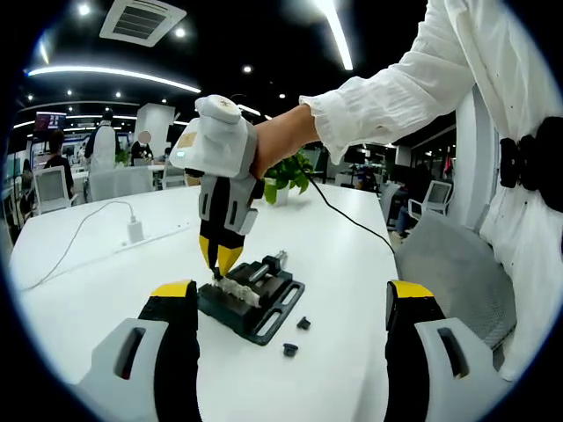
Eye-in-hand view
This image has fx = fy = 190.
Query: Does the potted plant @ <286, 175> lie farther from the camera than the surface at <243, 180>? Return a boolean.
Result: True
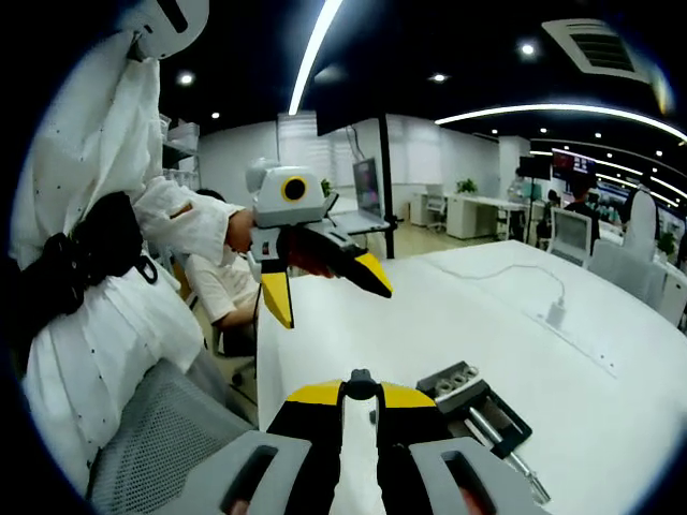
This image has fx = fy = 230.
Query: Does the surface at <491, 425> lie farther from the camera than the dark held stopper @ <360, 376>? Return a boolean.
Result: True
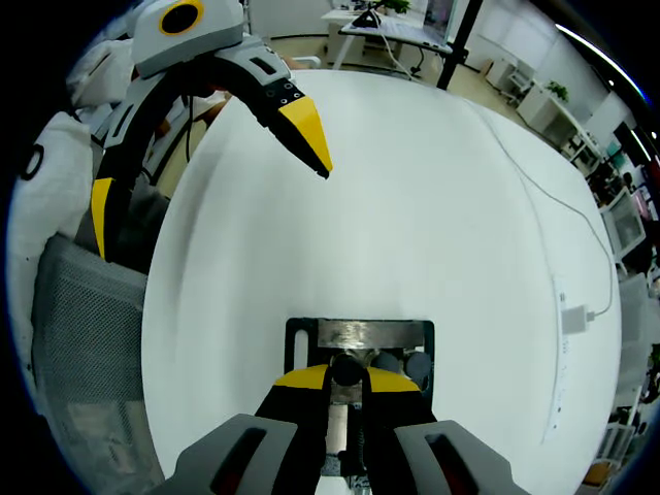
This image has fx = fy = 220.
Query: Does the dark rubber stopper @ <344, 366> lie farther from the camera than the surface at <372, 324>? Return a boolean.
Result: False
